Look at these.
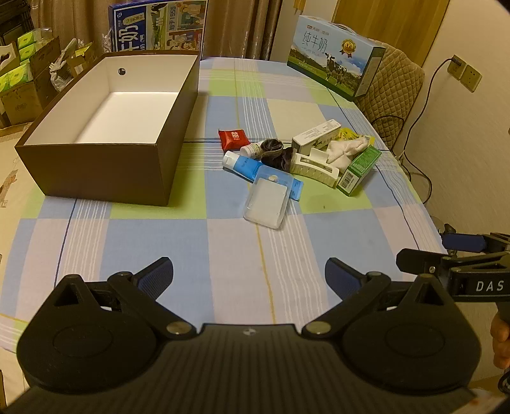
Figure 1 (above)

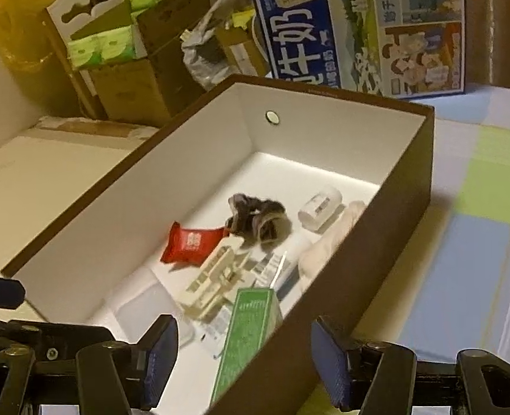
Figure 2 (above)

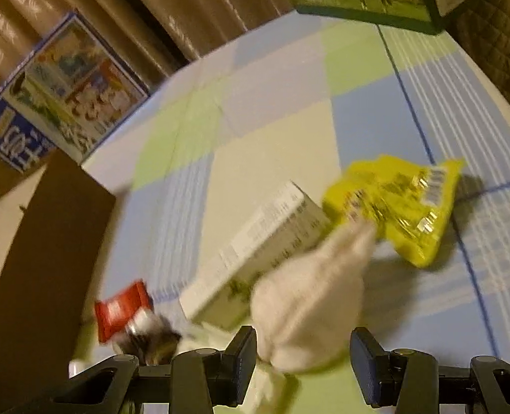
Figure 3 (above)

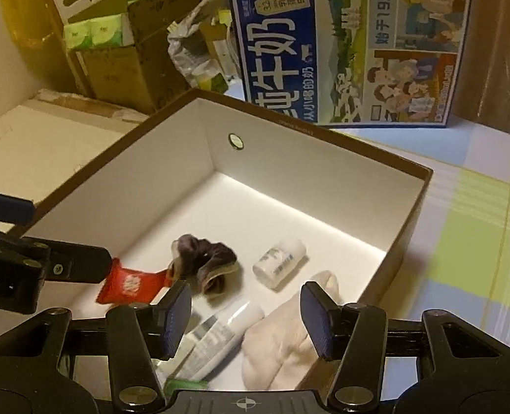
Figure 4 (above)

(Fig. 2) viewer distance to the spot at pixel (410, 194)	37.2 cm.
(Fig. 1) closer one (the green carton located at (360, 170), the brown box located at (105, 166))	The brown box.
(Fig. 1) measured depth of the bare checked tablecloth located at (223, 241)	31.5 cm.
